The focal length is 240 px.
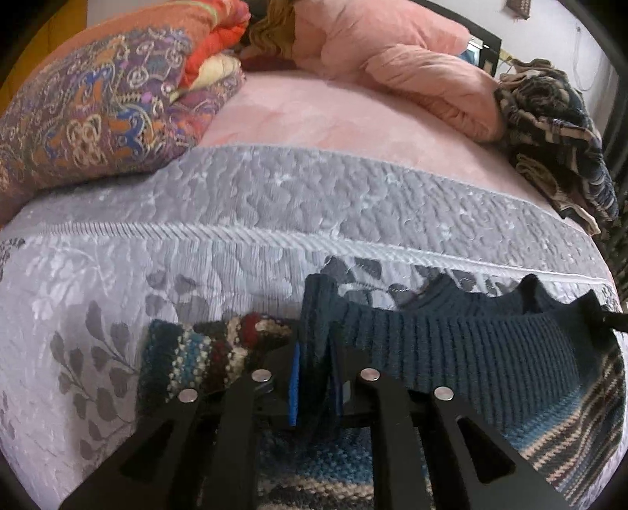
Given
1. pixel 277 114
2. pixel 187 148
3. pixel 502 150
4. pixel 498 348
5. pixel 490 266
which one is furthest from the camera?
pixel 502 150

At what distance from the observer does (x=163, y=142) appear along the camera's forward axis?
18.0cm

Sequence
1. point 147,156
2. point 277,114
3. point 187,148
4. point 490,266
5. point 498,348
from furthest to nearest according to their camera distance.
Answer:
1. point 277,114
2. point 187,148
3. point 490,266
4. point 147,156
5. point 498,348

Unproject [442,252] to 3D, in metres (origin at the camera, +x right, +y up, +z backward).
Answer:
(0.119, 0.014, -0.198)

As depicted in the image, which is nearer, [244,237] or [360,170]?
[244,237]

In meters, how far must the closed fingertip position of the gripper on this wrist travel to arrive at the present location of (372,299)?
0.05

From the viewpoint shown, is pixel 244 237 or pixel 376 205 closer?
pixel 244 237

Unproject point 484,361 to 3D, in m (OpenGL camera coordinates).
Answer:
(0.111, -0.061, -0.119)

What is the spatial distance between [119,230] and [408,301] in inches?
10.12

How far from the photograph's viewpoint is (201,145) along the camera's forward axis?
264mm

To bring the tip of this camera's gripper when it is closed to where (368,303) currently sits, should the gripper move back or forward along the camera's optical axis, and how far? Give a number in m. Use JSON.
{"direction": "forward", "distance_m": 0.029}

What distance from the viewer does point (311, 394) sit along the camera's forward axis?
95 mm

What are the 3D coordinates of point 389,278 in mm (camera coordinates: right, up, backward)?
(57, -8, -173)

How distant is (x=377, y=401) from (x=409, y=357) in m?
0.07

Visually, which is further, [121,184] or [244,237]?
[121,184]

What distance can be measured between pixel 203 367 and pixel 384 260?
0.15 meters

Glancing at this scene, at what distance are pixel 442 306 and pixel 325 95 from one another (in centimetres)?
50.6

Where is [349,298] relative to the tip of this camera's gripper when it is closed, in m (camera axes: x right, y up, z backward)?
(0.024, 0.014, -0.029)

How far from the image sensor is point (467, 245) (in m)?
0.21

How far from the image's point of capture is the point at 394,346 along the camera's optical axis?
126mm

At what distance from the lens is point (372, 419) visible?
0.06 meters

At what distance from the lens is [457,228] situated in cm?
22.2

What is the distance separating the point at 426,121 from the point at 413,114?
3.9 cm

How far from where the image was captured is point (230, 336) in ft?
0.39

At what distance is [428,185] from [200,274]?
0.871 feet

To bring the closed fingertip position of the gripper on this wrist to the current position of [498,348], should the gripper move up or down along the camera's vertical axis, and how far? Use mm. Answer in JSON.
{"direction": "down", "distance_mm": 22}

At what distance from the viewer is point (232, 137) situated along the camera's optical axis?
0.918ft
